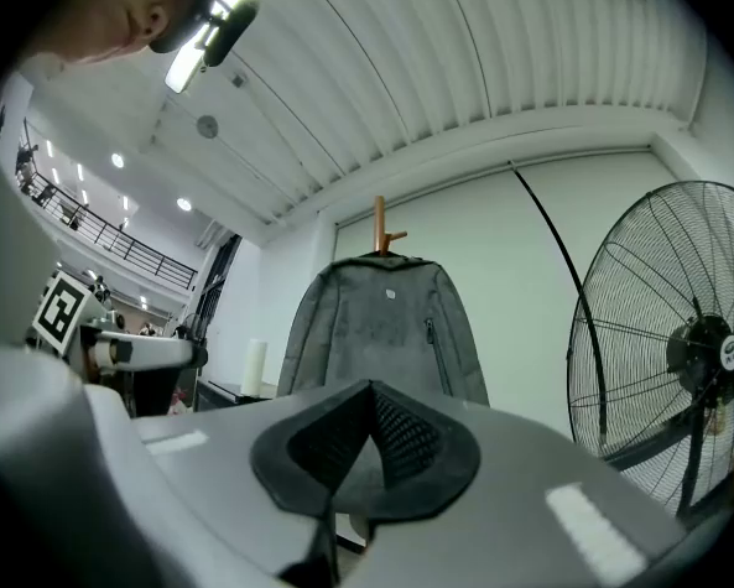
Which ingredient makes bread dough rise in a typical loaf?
Yeast
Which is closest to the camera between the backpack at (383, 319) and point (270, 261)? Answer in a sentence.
In this photo, of the backpack at (383, 319) and point (270, 261), the one closer to the camera is the backpack at (383, 319).
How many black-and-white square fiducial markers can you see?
Just one
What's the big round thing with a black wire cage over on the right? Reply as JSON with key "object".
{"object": "fan"}
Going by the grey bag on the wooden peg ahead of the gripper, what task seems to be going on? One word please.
Hanging
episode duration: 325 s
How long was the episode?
325 s
